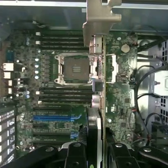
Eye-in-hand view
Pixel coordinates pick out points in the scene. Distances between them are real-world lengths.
The vector from pixel (146, 136) to pixel (47, 118) has a length of 9.3 inches.
From the lens, pixel (2, 125) is about 12.9 inches away.
Pixel (80, 101) has a depth from the camera of 15.2 inches.
Comparing pixel (157, 130) and pixel (74, 99), the smaller distance from the camera belongs to pixel (157, 130).
Measured from the camera, pixel (18, 64) is 15.3 inches away.
